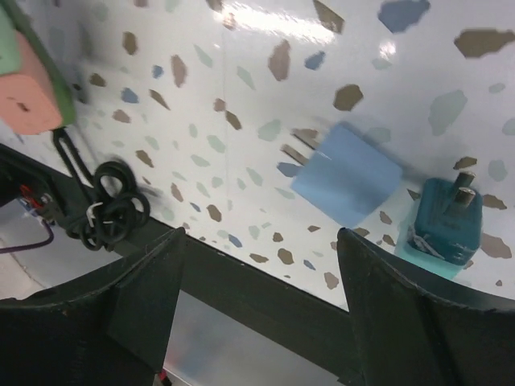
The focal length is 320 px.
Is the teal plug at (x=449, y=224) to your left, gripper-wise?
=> no
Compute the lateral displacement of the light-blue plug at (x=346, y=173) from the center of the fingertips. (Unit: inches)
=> right 1.6
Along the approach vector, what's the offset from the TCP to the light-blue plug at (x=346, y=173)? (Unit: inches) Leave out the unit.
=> 1.0
